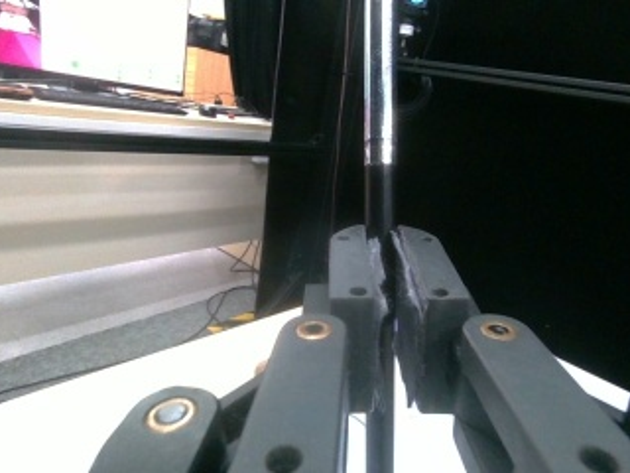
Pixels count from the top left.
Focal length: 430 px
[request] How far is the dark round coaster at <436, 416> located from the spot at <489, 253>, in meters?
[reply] I'd need a view that shows the dark round coaster, and this one doesn't.
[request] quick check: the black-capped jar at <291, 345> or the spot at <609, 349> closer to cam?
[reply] I'd need a view that shows the black-capped jar, and this one doesn't.
